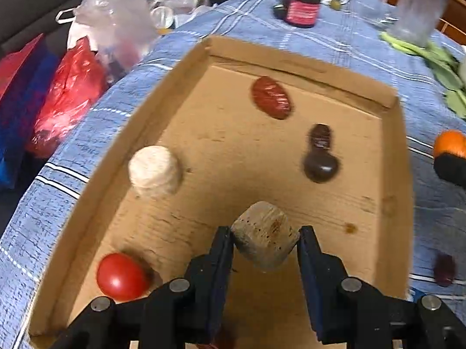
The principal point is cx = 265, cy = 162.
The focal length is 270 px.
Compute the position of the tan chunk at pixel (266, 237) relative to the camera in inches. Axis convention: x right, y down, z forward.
0.0, 1.2, 4.2
